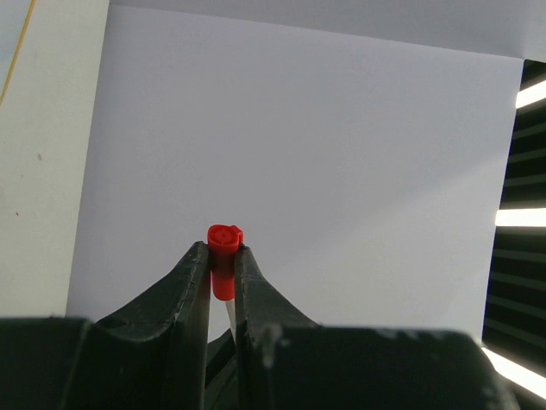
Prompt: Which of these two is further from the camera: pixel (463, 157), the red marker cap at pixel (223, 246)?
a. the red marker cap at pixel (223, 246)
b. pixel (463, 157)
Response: b

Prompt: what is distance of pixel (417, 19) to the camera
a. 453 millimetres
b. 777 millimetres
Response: b

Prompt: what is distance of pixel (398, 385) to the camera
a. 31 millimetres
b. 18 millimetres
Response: a

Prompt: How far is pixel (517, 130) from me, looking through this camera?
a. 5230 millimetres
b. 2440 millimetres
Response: b

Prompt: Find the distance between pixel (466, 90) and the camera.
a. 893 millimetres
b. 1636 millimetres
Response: a

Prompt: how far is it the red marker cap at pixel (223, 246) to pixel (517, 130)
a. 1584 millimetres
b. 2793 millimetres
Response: b

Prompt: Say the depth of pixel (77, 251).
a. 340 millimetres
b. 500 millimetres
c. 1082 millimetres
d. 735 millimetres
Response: d

